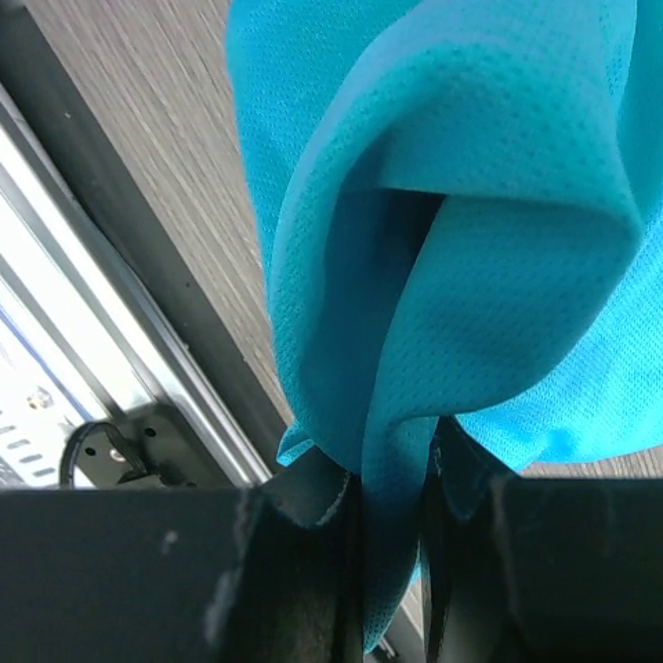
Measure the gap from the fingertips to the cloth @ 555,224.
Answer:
I estimate 0.083 meters.
